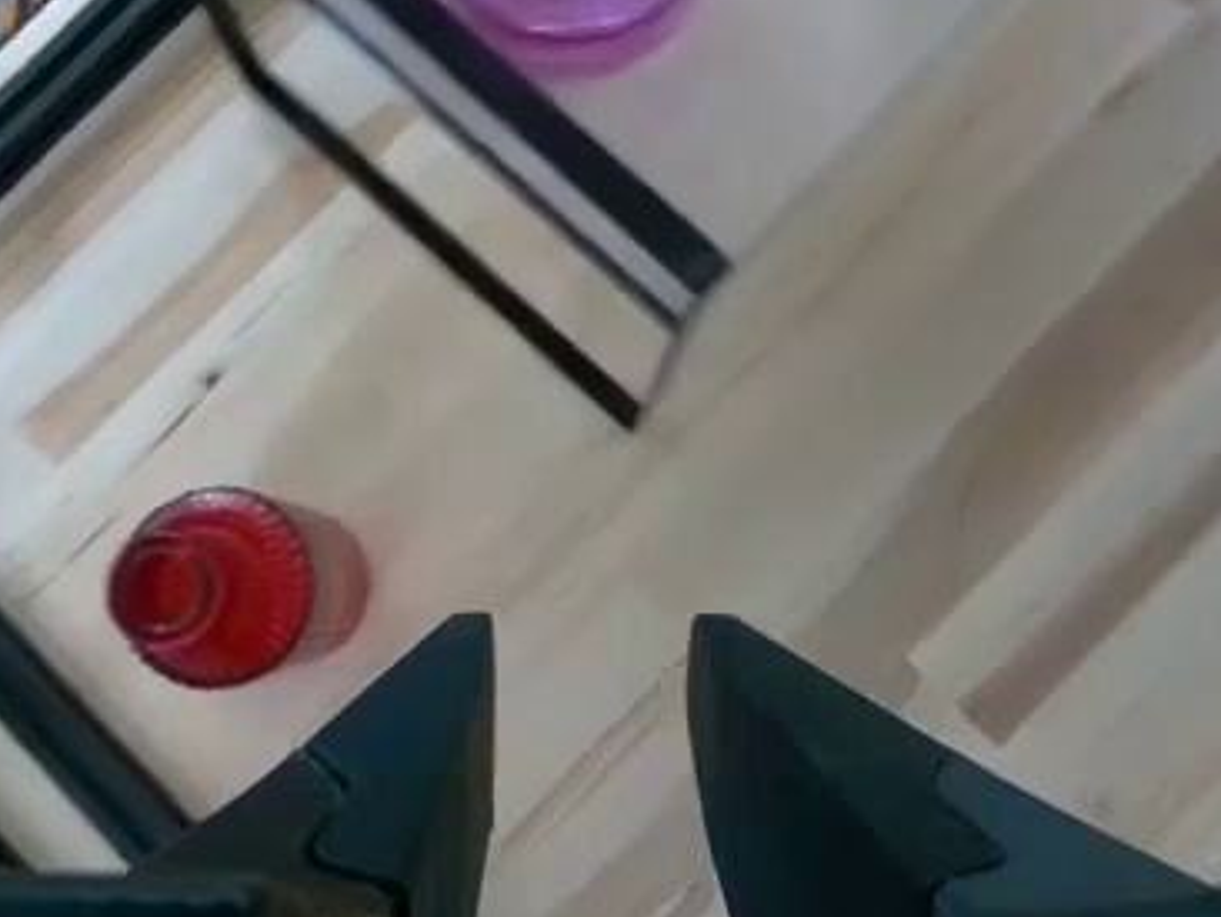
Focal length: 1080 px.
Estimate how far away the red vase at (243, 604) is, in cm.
30.1
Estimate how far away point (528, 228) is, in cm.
40.4
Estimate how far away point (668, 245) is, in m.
0.22
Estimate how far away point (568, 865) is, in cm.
37.8
